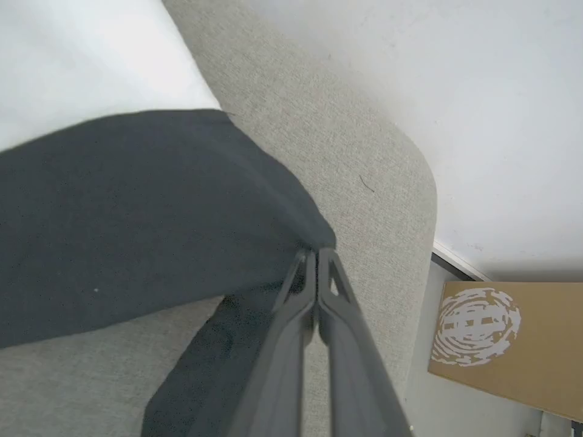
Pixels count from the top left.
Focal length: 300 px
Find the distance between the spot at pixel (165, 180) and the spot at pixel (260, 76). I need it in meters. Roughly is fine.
0.13
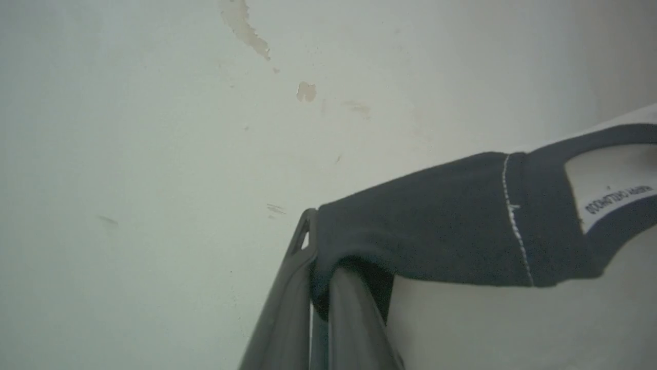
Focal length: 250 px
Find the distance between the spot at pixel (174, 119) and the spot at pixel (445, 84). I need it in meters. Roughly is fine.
0.21
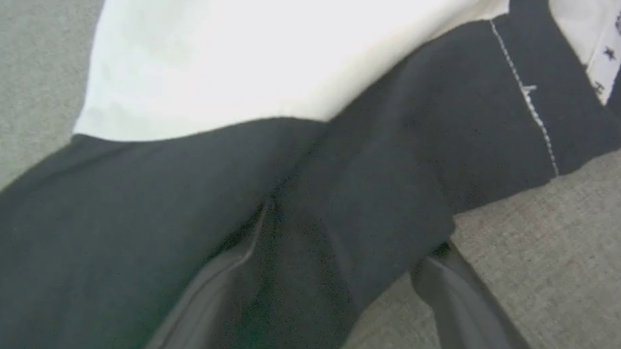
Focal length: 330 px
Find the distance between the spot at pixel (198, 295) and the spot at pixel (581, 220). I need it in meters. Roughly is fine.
0.11
